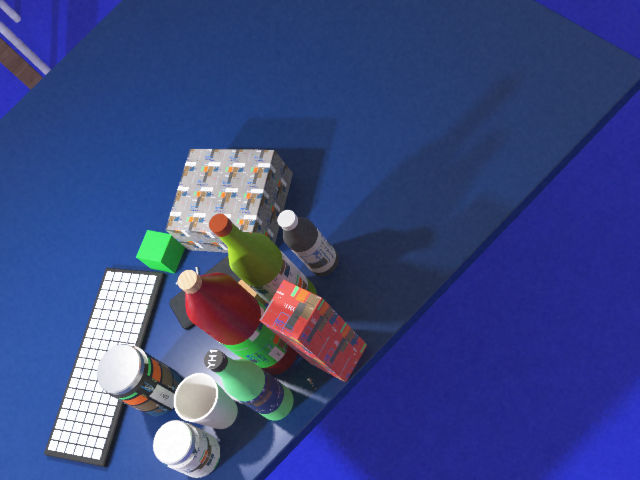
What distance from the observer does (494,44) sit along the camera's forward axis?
165.2cm

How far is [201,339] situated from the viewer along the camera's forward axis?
1608 mm

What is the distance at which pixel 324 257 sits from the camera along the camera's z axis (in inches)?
60.20

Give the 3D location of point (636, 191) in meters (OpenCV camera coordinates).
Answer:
(0.795, -0.122, 2.303)

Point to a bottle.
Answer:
(234, 320)

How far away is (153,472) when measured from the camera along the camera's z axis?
5.023 ft

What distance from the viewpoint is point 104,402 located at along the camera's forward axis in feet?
5.264

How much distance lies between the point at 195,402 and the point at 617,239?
123.9 cm

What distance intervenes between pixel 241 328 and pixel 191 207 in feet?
1.121

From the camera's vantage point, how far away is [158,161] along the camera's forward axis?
182.1 cm

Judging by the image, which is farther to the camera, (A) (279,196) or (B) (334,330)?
(A) (279,196)

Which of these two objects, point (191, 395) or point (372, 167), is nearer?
point (191, 395)

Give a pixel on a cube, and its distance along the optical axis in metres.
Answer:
[160, 251], 1.652 metres

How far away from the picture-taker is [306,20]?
6.036 feet

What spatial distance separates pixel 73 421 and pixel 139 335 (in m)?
0.187

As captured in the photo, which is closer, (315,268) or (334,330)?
(334,330)

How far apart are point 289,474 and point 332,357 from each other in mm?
1001

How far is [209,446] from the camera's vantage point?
4.804ft

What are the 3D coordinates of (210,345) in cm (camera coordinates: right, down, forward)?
(-19.1, 18.4, 159.7)
